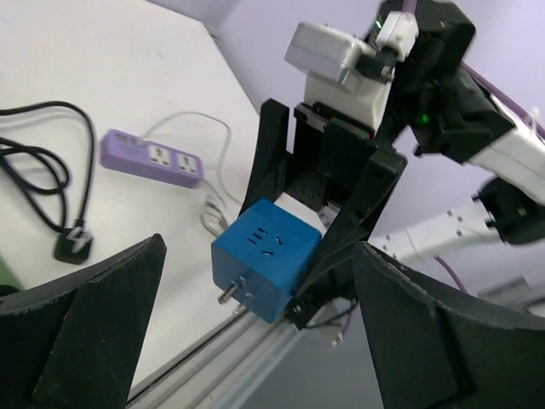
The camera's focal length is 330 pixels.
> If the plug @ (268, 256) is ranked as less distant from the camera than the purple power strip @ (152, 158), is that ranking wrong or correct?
Correct
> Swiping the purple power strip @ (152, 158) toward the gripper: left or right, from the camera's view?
Right
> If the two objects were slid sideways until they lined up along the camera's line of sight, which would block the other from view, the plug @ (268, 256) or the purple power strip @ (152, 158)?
The plug
